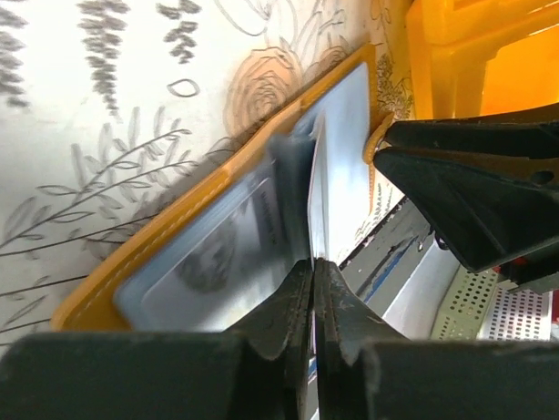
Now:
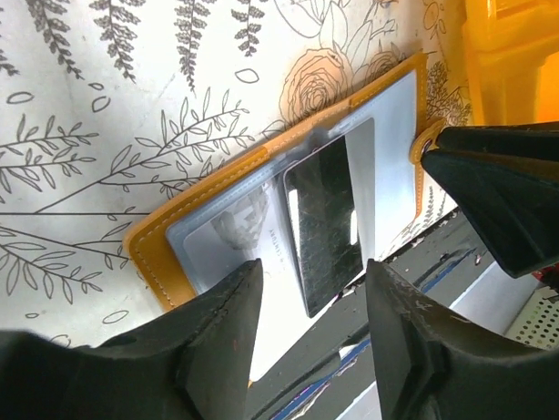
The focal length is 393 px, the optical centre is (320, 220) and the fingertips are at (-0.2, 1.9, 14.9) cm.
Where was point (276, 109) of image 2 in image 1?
[221, 125]
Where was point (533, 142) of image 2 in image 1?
[486, 136]
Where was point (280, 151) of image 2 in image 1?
[243, 171]
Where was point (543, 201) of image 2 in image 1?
[501, 197]
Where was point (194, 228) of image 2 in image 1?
[152, 282]
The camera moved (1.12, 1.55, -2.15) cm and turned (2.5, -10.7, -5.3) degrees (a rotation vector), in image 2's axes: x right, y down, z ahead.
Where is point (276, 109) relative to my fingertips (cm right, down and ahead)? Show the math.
Match in image 1: (221, 125)
Lens distortion: small
Corrected for the turn = (221, 125) rotated by (-2.5, 10.7, 5.3) degrees = (305, 140)
Shift in y = 140 - 109 = 31 px
Pixels from centre = 140 - 220 = -80 px
Depth = (focal length · move down - pixels from centre · move ahead) / shift = (393 · 1.55 - (-80) · (-2.15)) / 31 = (609.15 - 172) / 31 = 437.15 / 31 = 14.1 cm
Right of the camera = (x - centre x) · depth / focal length = (276 - 320) · 14.1 / 393 = -1.6 cm
Down from the camera = (y - centre y) · depth / focal length = (109 - 220) · 14.1 / 393 = -4.0 cm
From the fingertips = (right, down, depth) - fingertips = (-1.6, -4.0, 14.1) - (-0.2, 1.9, 14.9) = (-1.4, -5.9, -0.8) cm
If I closed now, would that point be between the fingertips? no
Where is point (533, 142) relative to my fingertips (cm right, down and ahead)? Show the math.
Match in image 1: (486, 136)
Lens distortion: small
Corrected for the turn = (486, 136) rotated by (-2.5, 10.7, 5.3) degrees = (587, 167)
Shift in x = 587 - 533 = 54 px
Pixels from centre = 587 - 320 = 267 px
Depth = (focal length · move right - pixels from centre · move ahead) / shift = (393 · 1.12 - 267 · (-2.15)) / 54 = (440.16 - (-574.05)) / 54 = 1014.21 / 54 = 18.8 cm
Right of the camera ≈ 10.4 cm
Down from the camera ≈ -3.7 cm
From the fingertips = (right, down, depth) - fingertips = (10.4, -3.7, 18.8) - (-0.2, 1.9, 14.9) = (10.6, -5.6, 3.9) cm
If I closed now, would that point be between the fingertips? no
